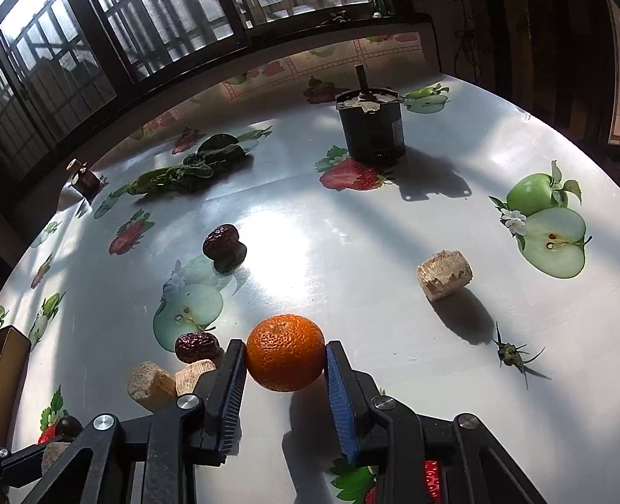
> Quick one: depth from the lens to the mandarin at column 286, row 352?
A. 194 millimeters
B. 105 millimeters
B. 105 millimeters
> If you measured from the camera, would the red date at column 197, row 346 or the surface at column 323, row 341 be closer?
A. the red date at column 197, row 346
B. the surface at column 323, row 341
B. the surface at column 323, row 341
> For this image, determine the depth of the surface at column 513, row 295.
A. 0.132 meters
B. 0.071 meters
A. 0.132 meters
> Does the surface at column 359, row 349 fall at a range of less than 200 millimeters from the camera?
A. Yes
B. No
A. Yes
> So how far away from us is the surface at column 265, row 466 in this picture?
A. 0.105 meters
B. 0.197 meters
A. 0.105 meters
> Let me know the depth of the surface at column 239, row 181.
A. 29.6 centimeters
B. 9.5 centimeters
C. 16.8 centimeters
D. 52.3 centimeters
A. 29.6 centimeters
